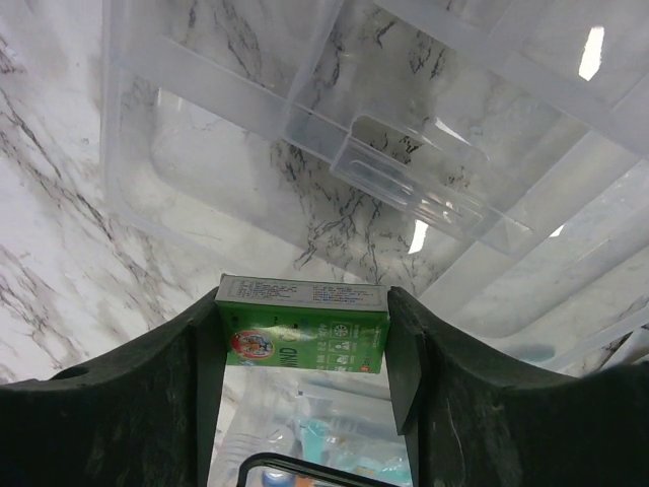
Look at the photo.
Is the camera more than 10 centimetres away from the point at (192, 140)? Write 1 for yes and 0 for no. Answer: 1
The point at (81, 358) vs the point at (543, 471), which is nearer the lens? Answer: the point at (543, 471)
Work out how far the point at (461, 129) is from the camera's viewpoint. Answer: about 13.6 centimetres
